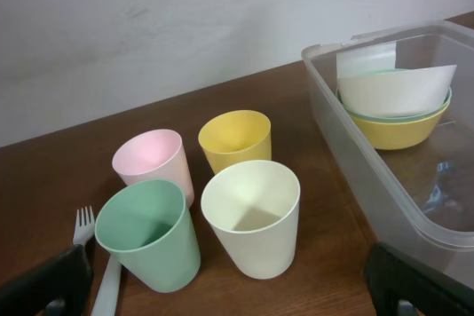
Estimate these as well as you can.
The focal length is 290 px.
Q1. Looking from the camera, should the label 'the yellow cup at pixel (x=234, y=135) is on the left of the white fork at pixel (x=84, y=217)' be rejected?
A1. yes

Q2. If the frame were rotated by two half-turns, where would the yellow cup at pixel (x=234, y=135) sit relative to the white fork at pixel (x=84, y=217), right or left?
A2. right

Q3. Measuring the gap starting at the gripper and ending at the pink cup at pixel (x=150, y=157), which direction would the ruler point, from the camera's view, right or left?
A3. left

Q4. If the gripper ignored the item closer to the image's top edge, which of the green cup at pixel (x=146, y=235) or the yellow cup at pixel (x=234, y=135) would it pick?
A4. the green cup

